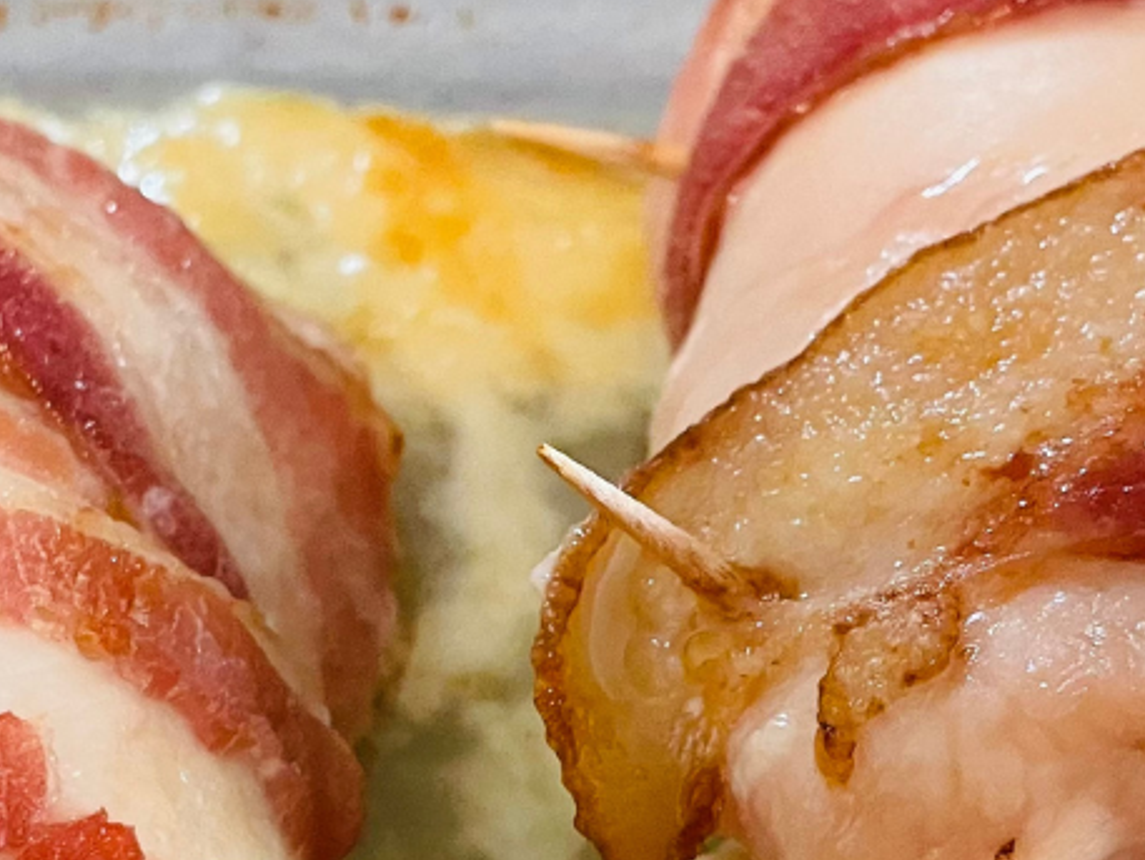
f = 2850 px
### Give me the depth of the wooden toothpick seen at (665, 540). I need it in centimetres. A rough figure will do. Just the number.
22

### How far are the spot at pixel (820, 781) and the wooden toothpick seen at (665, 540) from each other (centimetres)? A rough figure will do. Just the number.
2

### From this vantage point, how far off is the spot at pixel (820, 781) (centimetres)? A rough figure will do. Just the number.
22

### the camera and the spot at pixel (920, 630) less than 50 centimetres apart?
yes

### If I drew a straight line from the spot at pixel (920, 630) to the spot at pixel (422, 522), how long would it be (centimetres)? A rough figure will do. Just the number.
11

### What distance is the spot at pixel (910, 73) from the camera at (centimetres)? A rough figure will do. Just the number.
27

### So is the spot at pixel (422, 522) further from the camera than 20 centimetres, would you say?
yes

